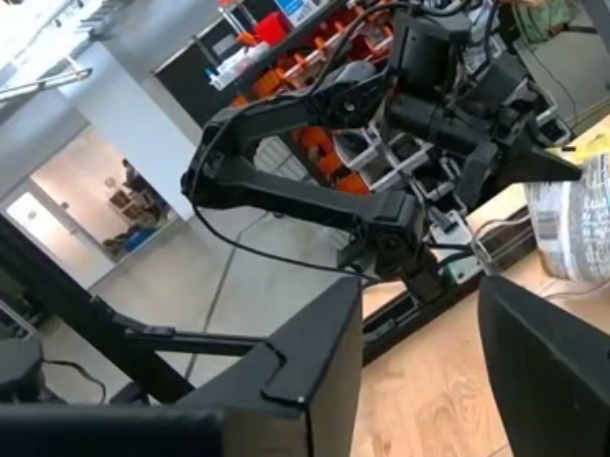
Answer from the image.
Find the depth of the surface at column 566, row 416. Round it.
Roughly 7 cm.

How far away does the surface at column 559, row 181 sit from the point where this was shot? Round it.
Roughly 52 cm.

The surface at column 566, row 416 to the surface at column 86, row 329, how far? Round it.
Roughly 71 cm.

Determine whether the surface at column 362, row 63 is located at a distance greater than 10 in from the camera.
Yes.

